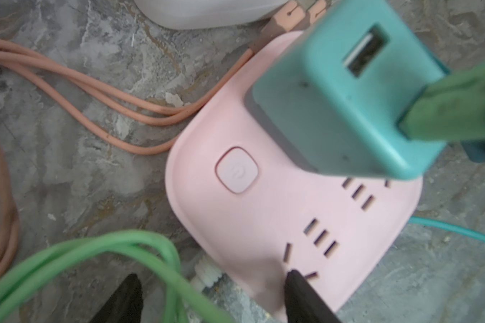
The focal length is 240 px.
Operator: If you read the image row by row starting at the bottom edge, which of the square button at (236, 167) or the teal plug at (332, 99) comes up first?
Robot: The square button.
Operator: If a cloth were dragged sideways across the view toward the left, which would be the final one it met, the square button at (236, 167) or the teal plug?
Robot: The square button.
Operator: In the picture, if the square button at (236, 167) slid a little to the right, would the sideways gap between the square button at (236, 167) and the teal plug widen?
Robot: No.
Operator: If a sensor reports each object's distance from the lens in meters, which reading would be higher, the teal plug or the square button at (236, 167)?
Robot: The square button.
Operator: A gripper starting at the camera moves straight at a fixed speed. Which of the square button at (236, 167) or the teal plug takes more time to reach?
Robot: The square button.
